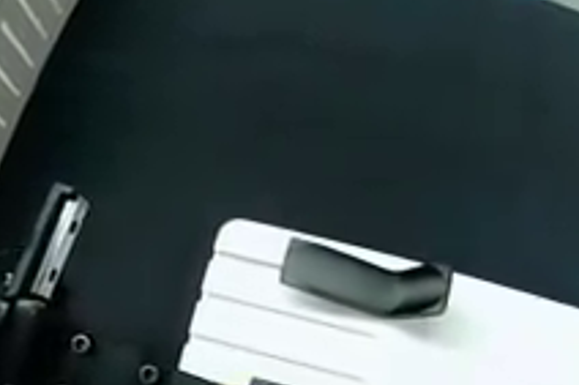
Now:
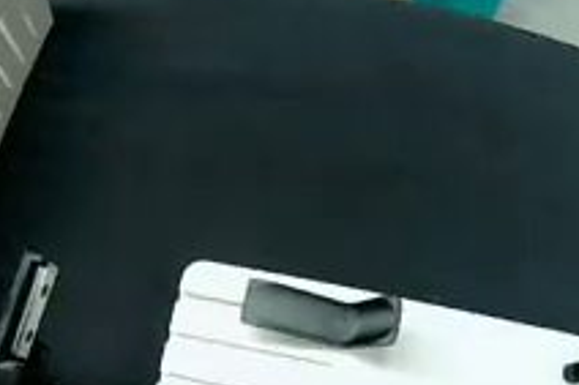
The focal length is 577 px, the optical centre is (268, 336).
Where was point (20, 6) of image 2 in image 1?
out of view
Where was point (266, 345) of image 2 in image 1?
[303, 310]
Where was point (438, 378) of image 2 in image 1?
[482, 355]
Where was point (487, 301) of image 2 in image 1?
[534, 280]
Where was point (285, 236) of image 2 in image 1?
[322, 200]
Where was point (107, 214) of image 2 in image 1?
[140, 169]
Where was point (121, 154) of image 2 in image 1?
[157, 108]
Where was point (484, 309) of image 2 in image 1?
[531, 288]
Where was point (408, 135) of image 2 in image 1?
[457, 104]
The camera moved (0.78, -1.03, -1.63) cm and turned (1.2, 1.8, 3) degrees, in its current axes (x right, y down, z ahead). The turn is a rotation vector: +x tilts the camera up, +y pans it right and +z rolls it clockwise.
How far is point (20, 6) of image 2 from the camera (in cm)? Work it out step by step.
Same point in image 1: out of view, so can't triangulate
Depth ≈ 28.2 cm
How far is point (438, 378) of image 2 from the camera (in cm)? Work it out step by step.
Same point in image 1: (482, 355)
Lens distortion: too large to triangulate
Depth ≈ 26.4 cm
